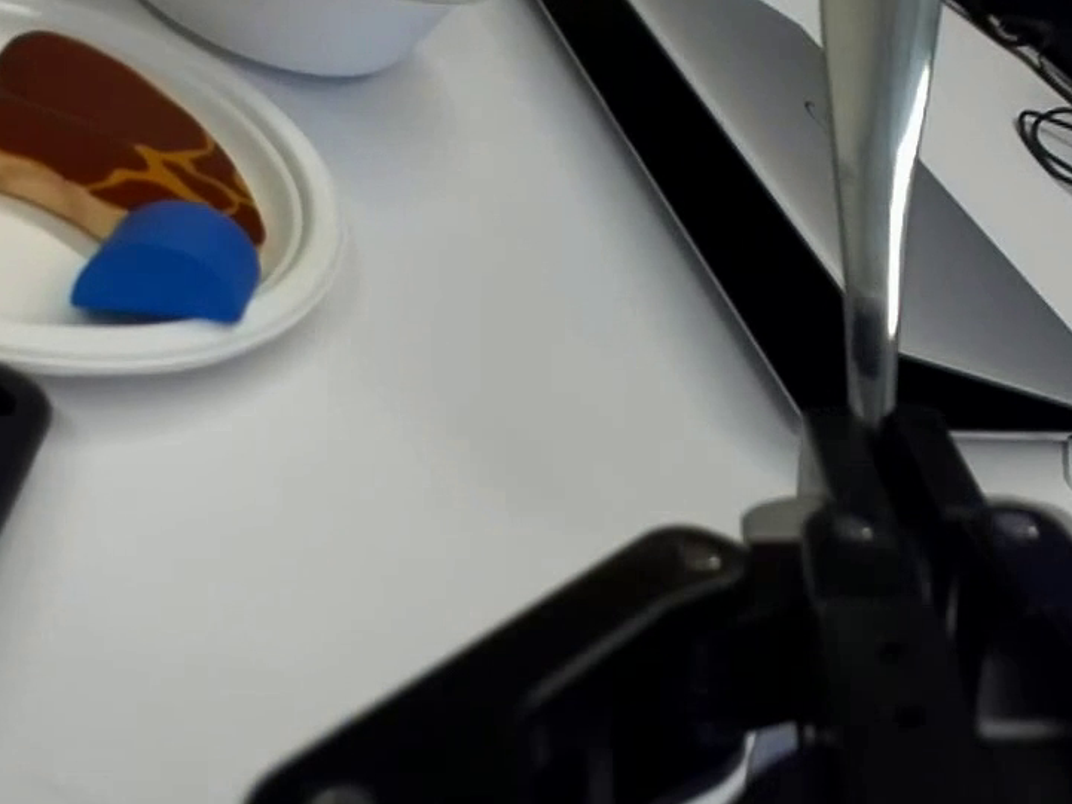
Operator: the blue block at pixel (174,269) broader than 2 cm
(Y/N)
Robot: Y
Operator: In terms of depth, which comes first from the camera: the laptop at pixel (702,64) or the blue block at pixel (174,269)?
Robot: the blue block
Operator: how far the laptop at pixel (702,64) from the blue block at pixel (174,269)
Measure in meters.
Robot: 0.278 m
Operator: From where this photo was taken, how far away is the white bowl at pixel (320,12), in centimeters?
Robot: 34.8 cm
